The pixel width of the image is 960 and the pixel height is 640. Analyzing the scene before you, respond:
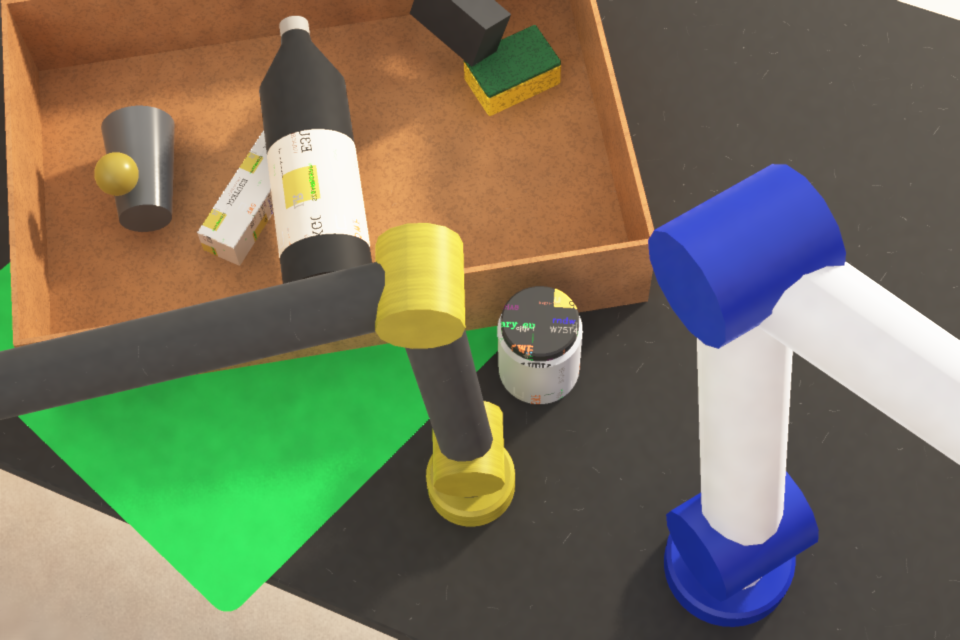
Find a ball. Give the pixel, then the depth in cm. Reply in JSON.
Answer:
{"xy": [116, 174], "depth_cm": 149.6}

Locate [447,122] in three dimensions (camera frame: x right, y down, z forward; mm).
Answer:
(-35, -211, 1636)

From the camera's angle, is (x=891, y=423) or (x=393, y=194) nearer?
(x=891, y=423)

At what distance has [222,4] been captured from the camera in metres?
1.632

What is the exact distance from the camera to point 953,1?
2.650 meters

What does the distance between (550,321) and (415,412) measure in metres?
0.175

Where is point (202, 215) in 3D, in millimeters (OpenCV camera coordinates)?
(-288, -109, 1592)

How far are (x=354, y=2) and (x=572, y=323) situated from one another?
19.17 inches

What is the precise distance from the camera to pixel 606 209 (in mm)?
1583

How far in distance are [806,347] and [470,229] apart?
0.622 meters

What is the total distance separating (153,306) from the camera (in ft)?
5.073

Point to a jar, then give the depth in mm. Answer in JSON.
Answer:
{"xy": [539, 345], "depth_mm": 1398}

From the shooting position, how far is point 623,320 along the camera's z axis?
5.020ft

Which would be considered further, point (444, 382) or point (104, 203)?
point (104, 203)

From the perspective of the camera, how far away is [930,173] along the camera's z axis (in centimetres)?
159.7

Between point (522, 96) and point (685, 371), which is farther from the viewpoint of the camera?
point (522, 96)

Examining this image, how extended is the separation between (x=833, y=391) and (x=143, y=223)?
708 mm

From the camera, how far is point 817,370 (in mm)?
1500

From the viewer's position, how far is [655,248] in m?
1.021
